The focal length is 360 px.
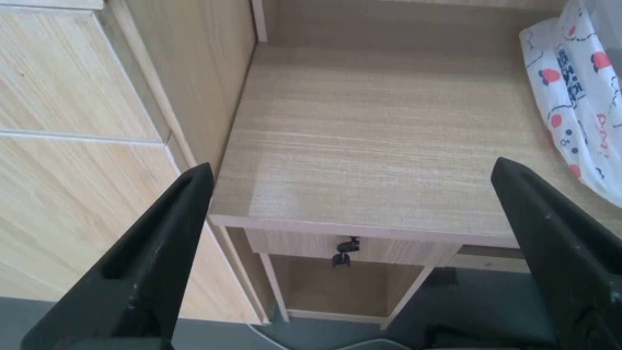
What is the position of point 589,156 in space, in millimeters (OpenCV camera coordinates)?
(335, -22, 421)

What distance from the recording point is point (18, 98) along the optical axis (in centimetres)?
30.2

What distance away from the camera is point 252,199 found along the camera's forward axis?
16.93 inches

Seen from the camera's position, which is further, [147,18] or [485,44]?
[485,44]

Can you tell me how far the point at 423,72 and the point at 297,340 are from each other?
792 mm

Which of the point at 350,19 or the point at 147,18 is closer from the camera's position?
the point at 147,18

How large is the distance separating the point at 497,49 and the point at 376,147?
0.312m

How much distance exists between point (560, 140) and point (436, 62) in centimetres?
22.0

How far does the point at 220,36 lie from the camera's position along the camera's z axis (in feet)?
1.435

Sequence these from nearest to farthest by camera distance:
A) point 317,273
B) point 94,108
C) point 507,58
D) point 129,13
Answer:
point 129,13, point 94,108, point 507,58, point 317,273

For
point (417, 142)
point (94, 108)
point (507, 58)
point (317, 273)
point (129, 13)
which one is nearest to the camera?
point (129, 13)

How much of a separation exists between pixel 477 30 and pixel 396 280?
0.552m

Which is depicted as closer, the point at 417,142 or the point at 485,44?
the point at 417,142

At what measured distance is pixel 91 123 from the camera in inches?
12.63

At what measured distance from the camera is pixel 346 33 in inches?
24.31

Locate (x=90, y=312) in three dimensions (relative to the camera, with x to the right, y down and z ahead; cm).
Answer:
(-4.5, 2.8, 7.2)

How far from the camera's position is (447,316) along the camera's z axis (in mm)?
1031

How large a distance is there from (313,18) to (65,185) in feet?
1.541

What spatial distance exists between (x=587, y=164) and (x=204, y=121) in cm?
45.5

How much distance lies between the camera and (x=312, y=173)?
0.452m

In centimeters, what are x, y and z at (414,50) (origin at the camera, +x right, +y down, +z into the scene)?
(17.2, -20.5, 59.5)

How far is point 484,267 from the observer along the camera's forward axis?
0.526 metres

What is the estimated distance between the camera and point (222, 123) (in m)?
0.469
